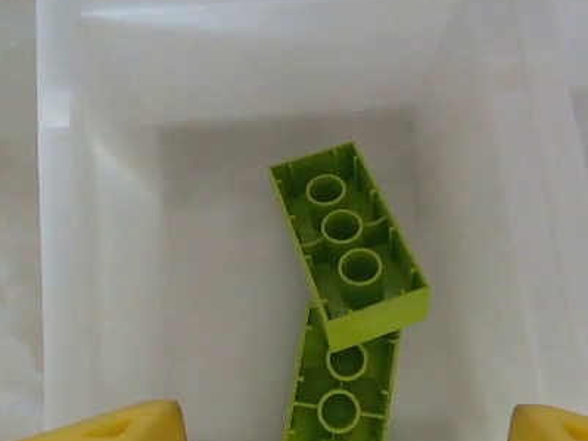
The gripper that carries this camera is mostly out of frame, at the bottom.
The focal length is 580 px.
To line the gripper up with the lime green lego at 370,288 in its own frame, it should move 0.007 m to the right and 0.020 m down.
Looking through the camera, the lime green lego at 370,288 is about 0.169 m away.
